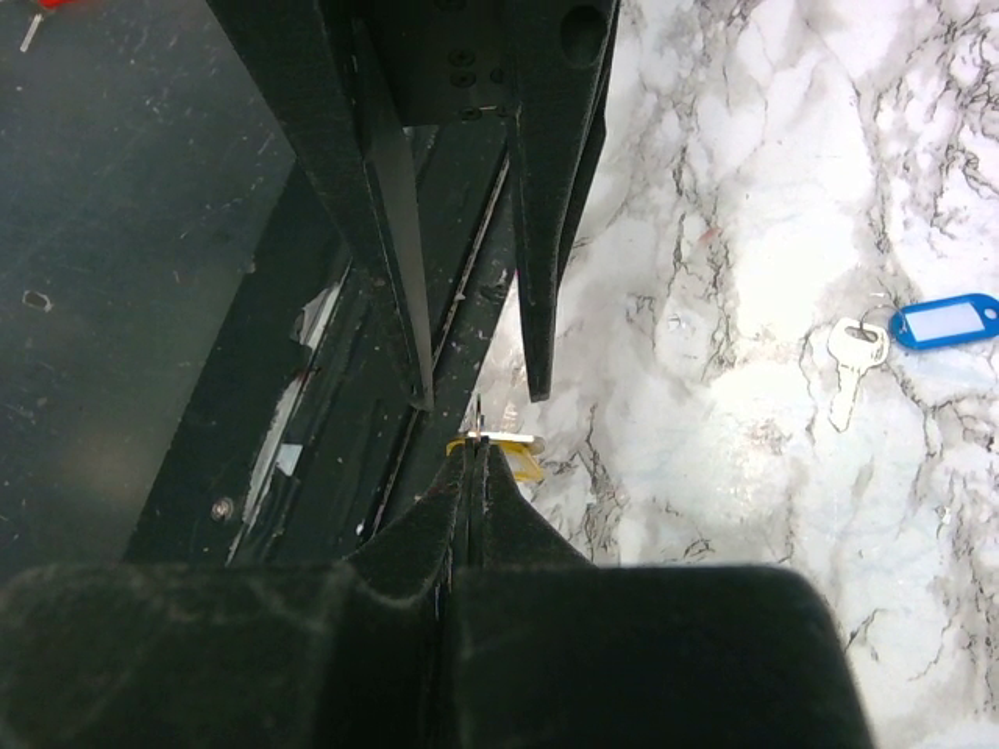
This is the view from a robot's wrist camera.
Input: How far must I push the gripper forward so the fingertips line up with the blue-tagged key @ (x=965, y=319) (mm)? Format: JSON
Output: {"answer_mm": 114}
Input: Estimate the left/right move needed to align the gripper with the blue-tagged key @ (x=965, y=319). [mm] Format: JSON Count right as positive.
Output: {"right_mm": 216}
